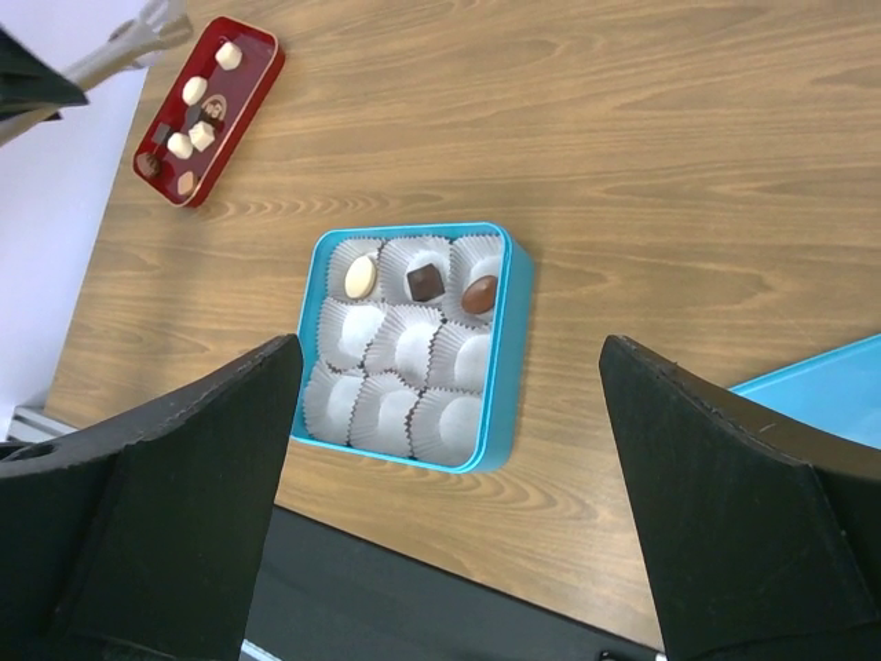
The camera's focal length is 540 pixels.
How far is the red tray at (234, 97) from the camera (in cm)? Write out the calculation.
Physical size ≈ 24.3 cm
Edge pixels: (159, 192), (255, 27)
Size in pixels = sqrt((255 - 159)^2 + (192 - 27)^2) = 191 px
Distance from the camera = focal length * physical size / size in pixels = 540 * 24.3 / 191 = 68.7 cm
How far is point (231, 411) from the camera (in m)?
0.11
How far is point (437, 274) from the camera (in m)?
0.46
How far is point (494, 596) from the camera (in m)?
0.40
